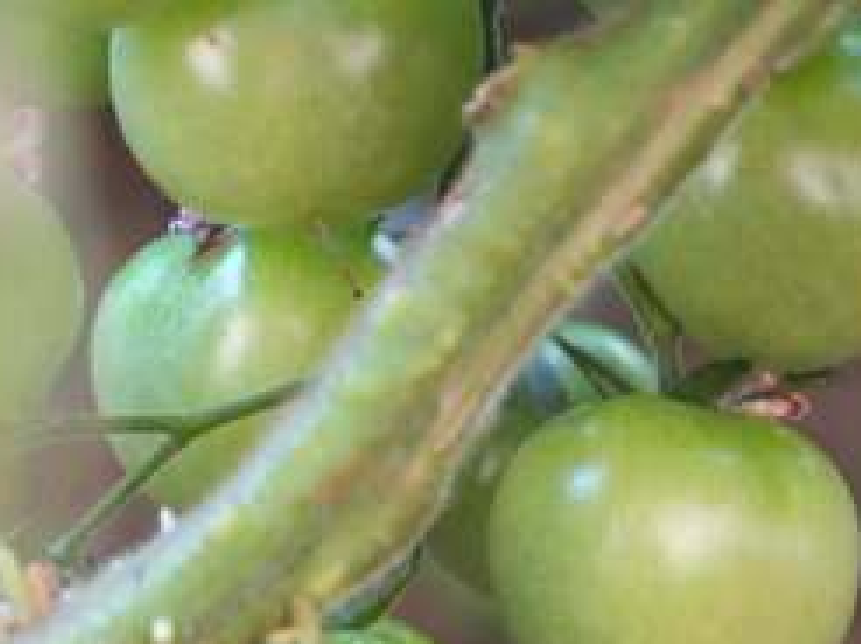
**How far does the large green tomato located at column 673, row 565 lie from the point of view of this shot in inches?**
26.1 inches from the camera.

